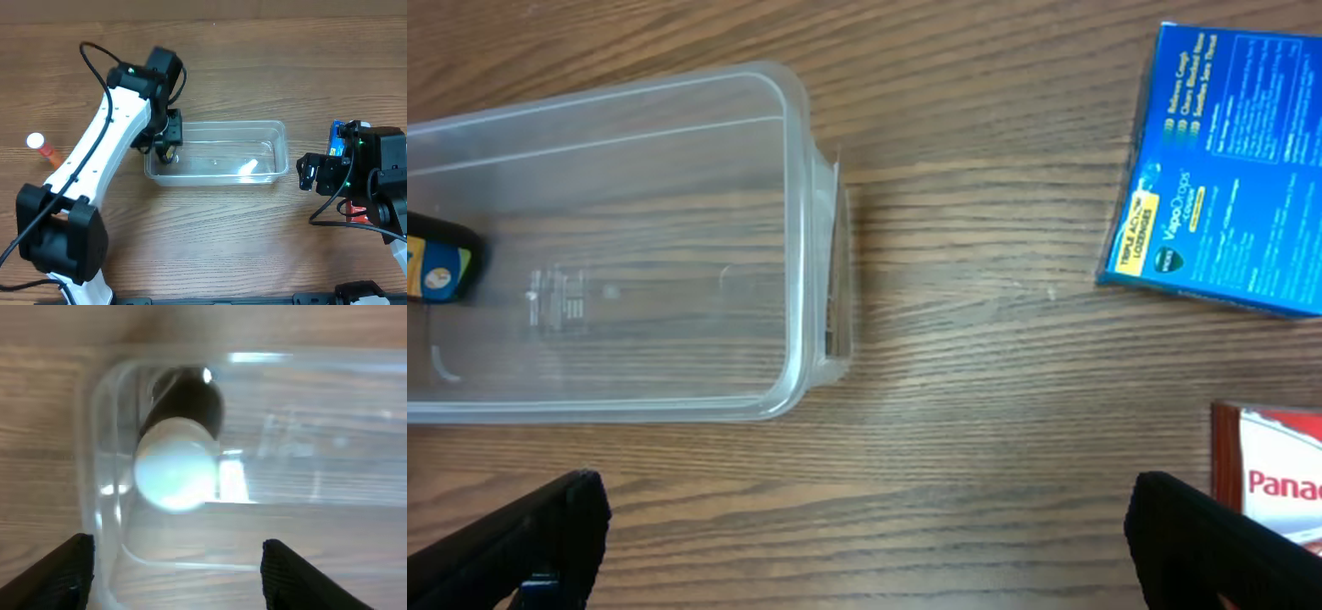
end-effector offset to the white cap at (175,463) = right: 0.1 cm, up: 2.3 cm, forward: 1.6 cm
